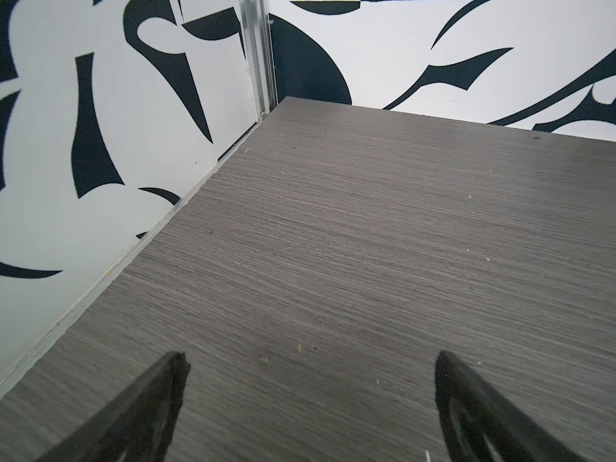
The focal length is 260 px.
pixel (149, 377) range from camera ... 0.08 m
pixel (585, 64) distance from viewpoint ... 0.31 m
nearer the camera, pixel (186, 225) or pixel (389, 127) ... pixel (186, 225)
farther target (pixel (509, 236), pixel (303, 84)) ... pixel (303, 84)
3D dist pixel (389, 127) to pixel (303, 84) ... 0.18 m
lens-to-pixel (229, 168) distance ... 0.31 m
